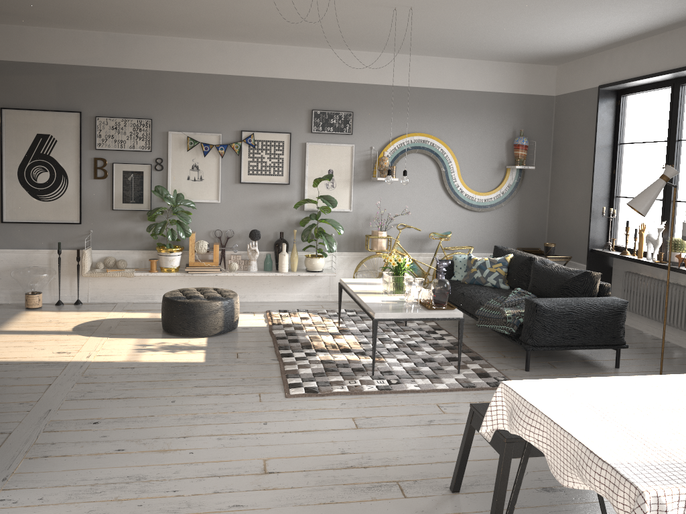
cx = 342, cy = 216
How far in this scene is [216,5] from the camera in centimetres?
524

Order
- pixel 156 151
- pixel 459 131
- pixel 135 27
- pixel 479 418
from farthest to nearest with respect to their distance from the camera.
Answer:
1. pixel 459 131
2. pixel 156 151
3. pixel 135 27
4. pixel 479 418

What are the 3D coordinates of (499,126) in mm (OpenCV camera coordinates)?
(1961, -1126, 7430)

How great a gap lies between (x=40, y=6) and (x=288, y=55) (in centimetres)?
257

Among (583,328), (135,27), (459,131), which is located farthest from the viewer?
(459,131)

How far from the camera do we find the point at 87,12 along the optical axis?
565cm

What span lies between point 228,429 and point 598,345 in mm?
3100

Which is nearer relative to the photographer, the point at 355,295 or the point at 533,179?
the point at 355,295

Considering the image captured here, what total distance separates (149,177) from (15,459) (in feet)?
13.1

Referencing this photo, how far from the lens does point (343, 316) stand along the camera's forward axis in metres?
6.37

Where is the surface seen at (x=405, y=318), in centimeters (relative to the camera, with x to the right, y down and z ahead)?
(48, 78, 454)

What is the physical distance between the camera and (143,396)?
13.2ft

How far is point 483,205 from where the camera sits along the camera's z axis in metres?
7.44

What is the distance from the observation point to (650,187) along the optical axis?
14.5 ft

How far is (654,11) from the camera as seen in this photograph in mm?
4972

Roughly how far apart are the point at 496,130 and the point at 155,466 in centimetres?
573

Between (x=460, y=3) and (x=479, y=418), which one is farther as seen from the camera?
(x=460, y=3)

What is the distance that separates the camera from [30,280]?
6119 mm

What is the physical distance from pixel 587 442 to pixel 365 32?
502 cm

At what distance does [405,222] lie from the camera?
730cm

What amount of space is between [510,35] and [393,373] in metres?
3.58

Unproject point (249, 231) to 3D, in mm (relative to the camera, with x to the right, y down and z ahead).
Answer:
(-1095, 180, 6947)

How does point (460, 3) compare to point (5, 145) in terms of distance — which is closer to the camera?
point (460, 3)
